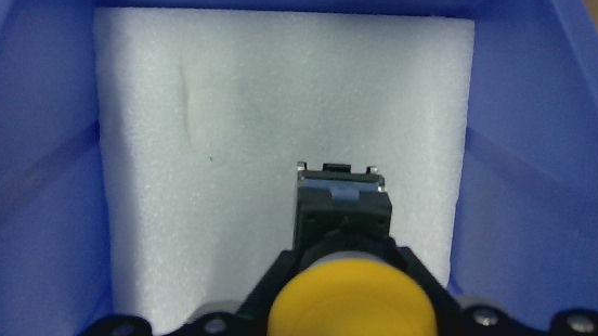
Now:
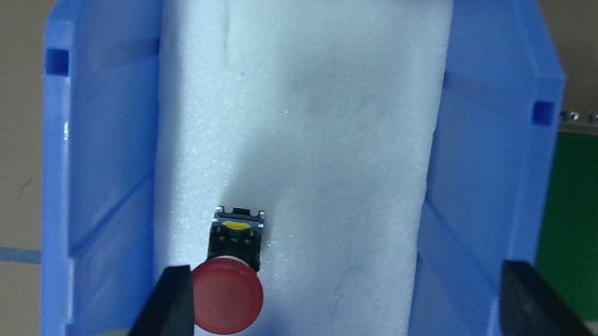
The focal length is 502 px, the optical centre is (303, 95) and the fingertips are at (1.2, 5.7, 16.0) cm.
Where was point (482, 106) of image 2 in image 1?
[533, 198]
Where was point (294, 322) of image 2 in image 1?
out of view
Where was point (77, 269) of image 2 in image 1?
out of view
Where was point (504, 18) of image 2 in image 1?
[560, 77]
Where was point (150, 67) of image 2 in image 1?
[89, 162]
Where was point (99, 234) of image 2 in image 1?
out of view
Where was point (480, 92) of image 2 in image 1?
[530, 178]
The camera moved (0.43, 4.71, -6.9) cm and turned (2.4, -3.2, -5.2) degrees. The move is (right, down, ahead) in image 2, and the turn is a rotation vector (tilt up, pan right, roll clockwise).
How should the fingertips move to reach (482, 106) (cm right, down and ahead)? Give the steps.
In image 1: (533, 198)
Lens distortion: small
Corrected for the turn = (533, 198) rotated by (-2.4, 3.2, 5.2) degrees = (559, 246)
Shift in y = 246 - 106 = 140 px
Pixels from centre = 246 - 95 = 151 px
Depth = (focal length * move down - pixels from centre * move ahead) / shift = (502 * 4.71 - 151 * (-6.9)) / 140 = (2364.42 - (-1041.9)) / 140 = 3406.32 / 140 = 24.3 cm
Right of the camera = (x - centre x) * depth / focal length = (482 - 303) * 24.3 / 502 = 8.7 cm
Down from the camera = (y - centre y) * depth / focal length = (106 - 95) * 24.3 / 502 = 0.5 cm
From the fingertips = (right, down, depth) - fingertips = (8.7, 0.5, 24.3) - (1.2, 5.7, 16.0) = (7.5, -5.2, 8.3) cm
Would the fingertips close on that exact spot? no
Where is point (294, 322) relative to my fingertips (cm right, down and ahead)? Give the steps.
In image 1: out of view, so can't triangulate
Depth ~ 32.3 cm
Right of the camera = (x - centre x) * depth / focal length = (294 - 303) * 32.3 / 502 = -0.6 cm
Down from the camera = (y - centre y) * depth / focal length = (322 - 95) * 32.3 / 502 = 14.6 cm
From the fingertips = (right, down, depth) - fingertips = (-0.6, 14.6, 32.3) - (1.2, 5.7, 16.0) = (-1.8, 8.9, 16.3) cm
Would the fingertips close on that exact spot? no
